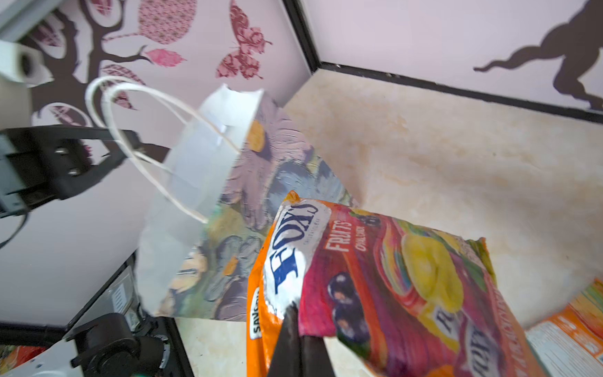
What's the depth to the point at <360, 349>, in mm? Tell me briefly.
The point at <360, 349> sits about 72 mm away.

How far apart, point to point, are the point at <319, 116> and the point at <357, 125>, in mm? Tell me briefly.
Straight line: 115 mm.

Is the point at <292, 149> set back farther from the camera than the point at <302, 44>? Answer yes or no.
No.

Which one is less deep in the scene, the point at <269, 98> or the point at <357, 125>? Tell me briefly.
The point at <269, 98> is nearer the lens.

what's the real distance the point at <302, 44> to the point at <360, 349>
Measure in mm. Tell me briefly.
About 790 mm.

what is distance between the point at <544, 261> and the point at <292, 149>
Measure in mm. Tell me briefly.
Straight line: 346 mm.

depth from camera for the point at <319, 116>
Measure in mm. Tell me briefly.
Its depth is about 613 mm.

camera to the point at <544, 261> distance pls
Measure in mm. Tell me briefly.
Approximately 300 mm.

